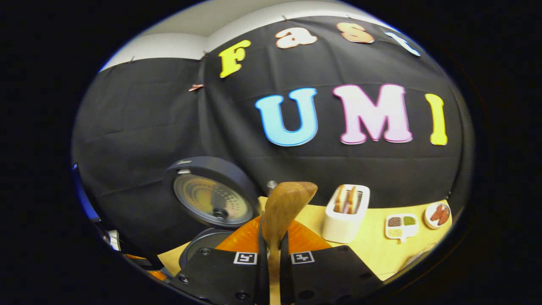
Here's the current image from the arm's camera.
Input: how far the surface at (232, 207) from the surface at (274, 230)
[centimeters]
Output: 25.1 cm
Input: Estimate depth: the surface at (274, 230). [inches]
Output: 3.4 in
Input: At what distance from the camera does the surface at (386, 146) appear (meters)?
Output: 0.455 m
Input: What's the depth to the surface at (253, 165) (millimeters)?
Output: 789 mm
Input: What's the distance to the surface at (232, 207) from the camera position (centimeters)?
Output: 30.1 cm
